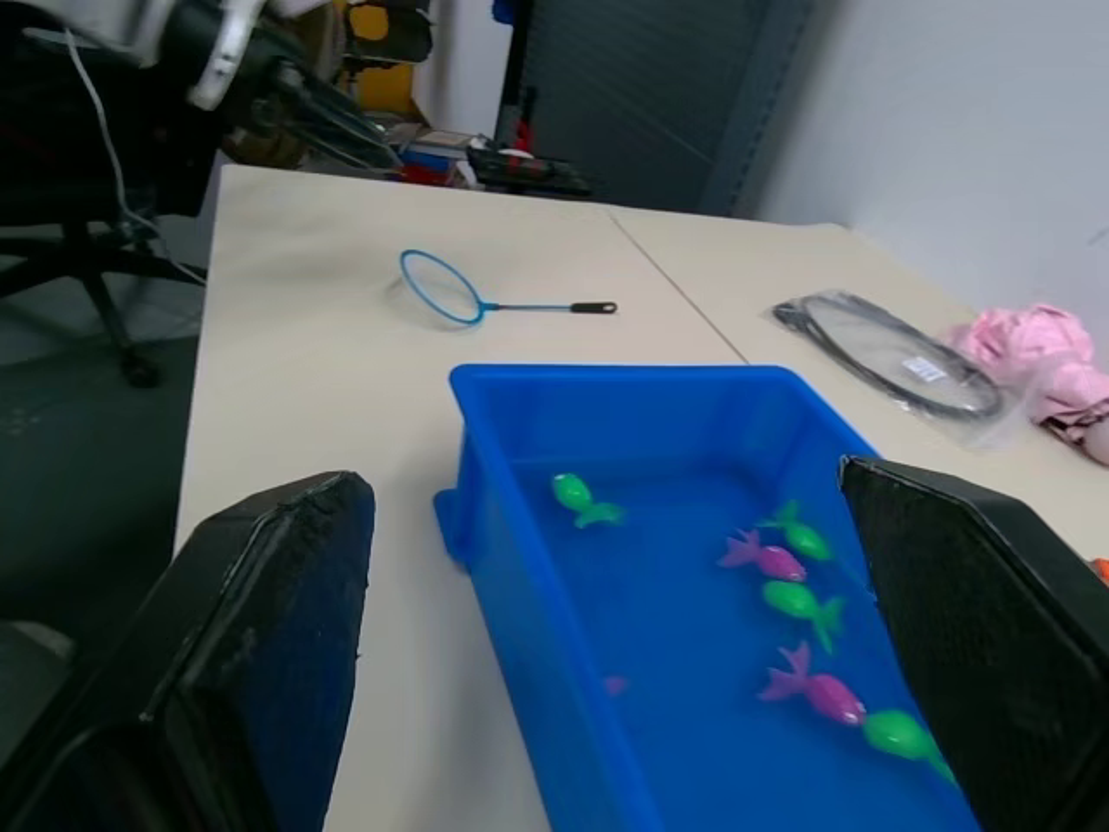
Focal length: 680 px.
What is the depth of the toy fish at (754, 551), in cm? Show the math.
True size ≈ 3.4 cm
Opposite edges: (728, 546), (798, 561)
Apparent size = √((798 - 728)² + (561 - 546)²) = 72 px
Distance from the camera = focal length · true size / apparent size = 680 · 3.4 / 72 = 32.1 cm
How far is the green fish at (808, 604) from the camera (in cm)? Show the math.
True size ≈ 3.4 cm
Opposite edges: (779, 580), (841, 630)
Apparent size = √((841 - 779)² + (630 - 580)²) = 80 px
Distance from the camera = focal length · true size / apparent size = 680 · 3.4 / 80 = 28.9 cm
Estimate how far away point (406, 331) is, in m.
0.47
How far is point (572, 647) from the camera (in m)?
0.20
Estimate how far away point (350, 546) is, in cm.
8.9
